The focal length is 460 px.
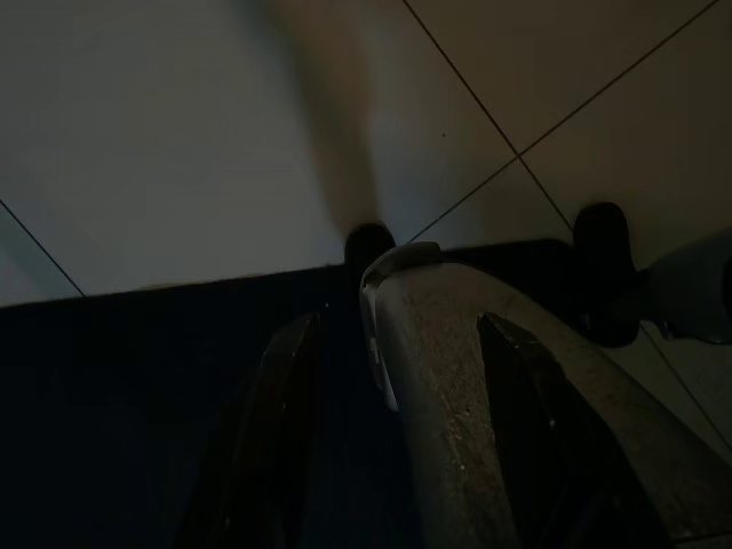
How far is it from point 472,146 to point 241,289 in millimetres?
339

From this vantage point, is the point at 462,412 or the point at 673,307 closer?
the point at 462,412

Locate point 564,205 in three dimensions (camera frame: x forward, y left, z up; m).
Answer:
(0.585, -0.253, 0.089)

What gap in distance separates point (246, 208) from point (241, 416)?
0.531m

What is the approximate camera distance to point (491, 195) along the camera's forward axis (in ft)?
1.907

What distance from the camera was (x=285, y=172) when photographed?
569mm

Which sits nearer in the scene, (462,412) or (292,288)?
(462,412)

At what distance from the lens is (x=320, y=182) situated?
1.878 feet

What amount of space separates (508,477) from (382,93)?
1.736ft

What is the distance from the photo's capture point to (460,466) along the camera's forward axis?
0.107 m

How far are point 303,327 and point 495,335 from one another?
0.139 feet

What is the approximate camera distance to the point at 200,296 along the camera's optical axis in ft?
1.889

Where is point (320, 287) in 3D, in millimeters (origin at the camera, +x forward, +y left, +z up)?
(572, 57, -16)

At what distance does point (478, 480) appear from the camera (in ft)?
0.337

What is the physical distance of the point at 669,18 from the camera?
0.544 metres

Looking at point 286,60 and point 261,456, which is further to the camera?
point 286,60

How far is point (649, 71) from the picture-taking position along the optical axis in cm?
55.5

